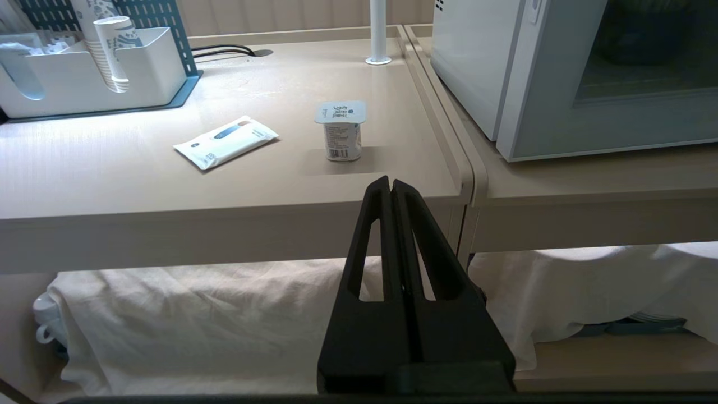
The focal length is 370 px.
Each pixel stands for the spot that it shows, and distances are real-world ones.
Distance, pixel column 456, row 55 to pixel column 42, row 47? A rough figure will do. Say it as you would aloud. Six hundred seventy-eight millimetres.
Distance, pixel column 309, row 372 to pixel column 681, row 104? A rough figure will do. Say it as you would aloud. Seven hundred forty-two millimetres.
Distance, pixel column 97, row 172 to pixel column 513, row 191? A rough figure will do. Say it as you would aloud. Five hundred forty-one millimetres.
